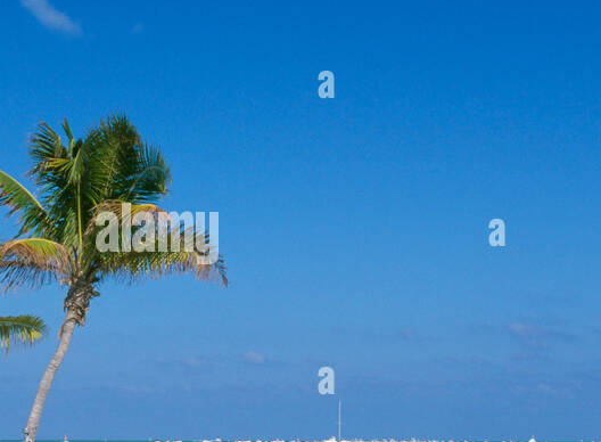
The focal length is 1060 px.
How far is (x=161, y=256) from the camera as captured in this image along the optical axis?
19731mm

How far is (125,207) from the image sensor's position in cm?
1907

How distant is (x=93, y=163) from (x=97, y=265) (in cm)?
192

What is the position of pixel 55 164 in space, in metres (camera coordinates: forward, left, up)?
(19.65, 4.60, 1.07)

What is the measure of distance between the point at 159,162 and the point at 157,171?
182 mm

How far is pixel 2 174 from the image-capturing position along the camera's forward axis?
19808 mm

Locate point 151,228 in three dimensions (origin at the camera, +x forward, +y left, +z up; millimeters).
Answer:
(19339, 2724, -131)

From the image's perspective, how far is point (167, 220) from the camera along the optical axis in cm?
1929

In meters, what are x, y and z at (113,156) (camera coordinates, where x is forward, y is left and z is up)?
(19.70, 3.50, 1.21)

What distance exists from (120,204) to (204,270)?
2314 mm

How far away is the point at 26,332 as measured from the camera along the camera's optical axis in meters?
20.6

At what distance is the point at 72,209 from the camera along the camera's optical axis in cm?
1965

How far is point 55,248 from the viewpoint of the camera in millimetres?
18602

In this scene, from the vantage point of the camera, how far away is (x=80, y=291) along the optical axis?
63.7ft

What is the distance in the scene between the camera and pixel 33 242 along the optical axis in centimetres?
1856
